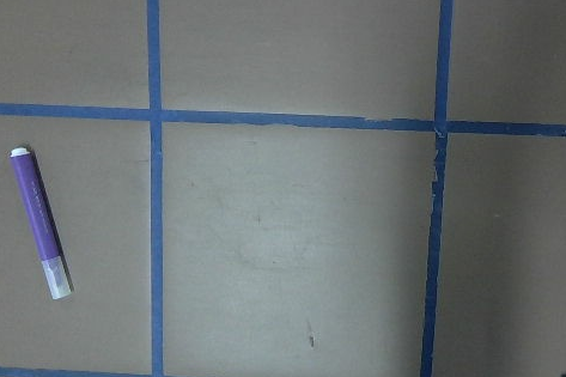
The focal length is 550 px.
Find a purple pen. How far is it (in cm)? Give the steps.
Pixel: (26, 175)
Opposite edges: (19, 147), (63, 296)
Size in the image = √((63 − 19)² + (296 − 147)²) = 155 px
True size ≈ 13.4 cm
Depth = focal length × true size ÷ size in the image = 550 × 13.4 ÷ 155 = 47.5 cm
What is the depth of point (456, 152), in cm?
46.6
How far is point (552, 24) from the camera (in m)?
0.448
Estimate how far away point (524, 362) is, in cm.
49.1
